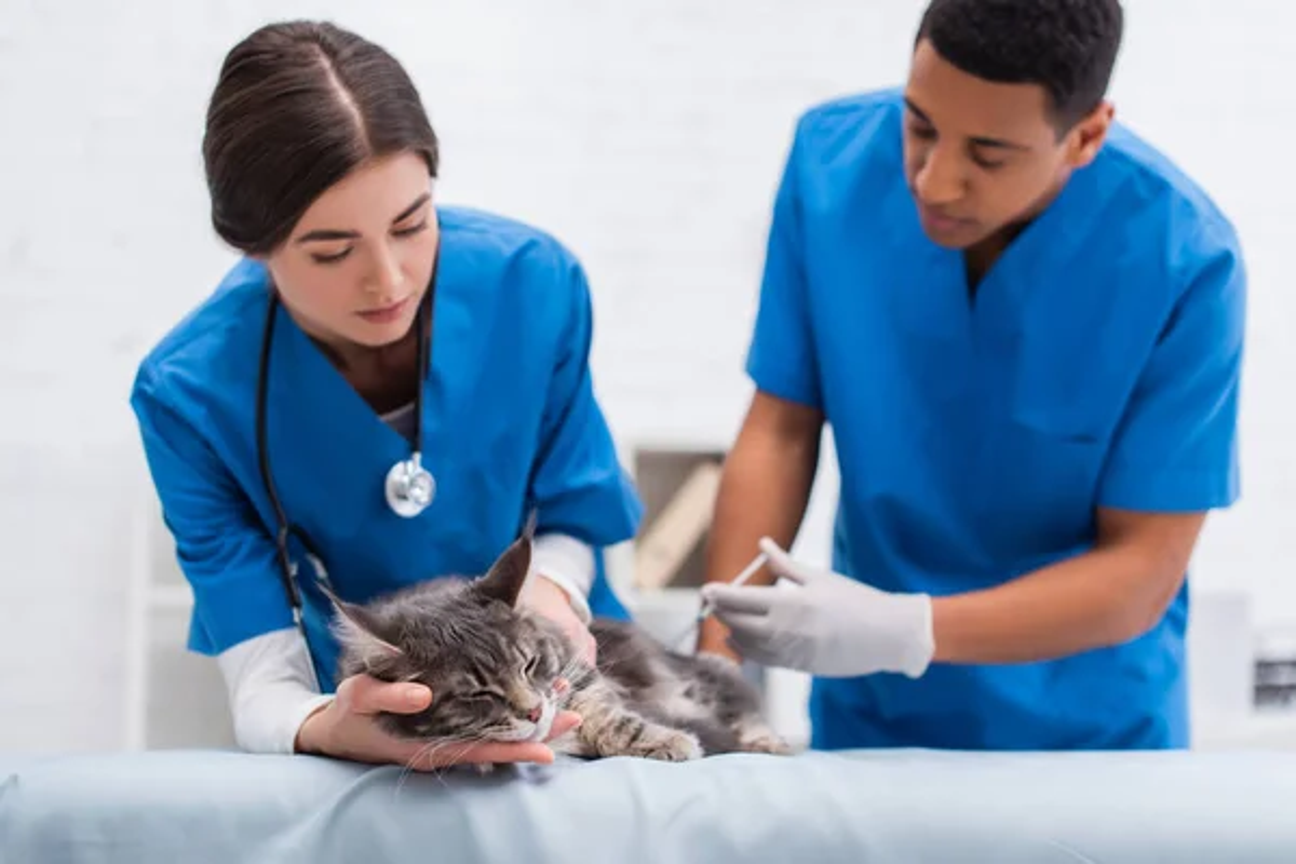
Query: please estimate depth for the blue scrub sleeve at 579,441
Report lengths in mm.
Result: 1645 millimeters.
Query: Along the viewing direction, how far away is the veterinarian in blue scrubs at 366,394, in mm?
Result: 1600 millimeters.
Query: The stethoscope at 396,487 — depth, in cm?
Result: 154.5 centimeters.
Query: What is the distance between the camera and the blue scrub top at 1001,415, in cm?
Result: 167.2 centimeters.
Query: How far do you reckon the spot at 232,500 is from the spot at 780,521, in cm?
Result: 49.6 centimeters.
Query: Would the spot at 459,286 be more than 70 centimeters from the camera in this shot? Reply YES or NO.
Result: YES.
